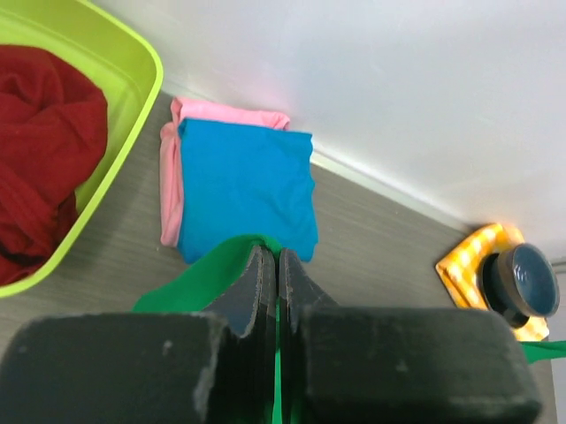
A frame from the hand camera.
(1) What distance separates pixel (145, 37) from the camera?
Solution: 18.7 in
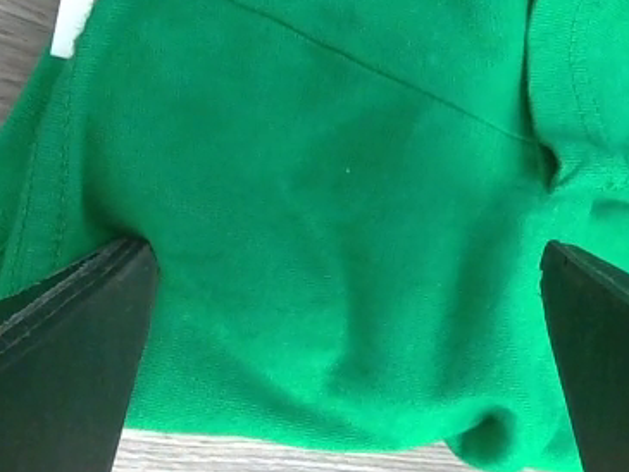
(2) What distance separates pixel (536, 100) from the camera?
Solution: 6.9 in
